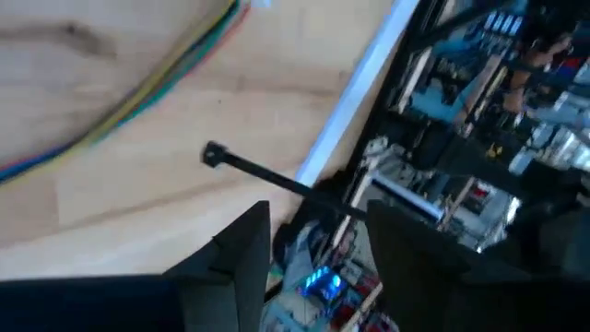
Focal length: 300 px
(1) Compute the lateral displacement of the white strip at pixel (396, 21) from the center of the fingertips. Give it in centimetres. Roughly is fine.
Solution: 13 cm right
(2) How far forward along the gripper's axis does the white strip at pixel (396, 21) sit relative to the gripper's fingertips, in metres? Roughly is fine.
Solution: 0.36 m
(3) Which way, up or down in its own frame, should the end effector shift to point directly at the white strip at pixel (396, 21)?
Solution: up
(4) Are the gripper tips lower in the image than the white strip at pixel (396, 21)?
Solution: yes
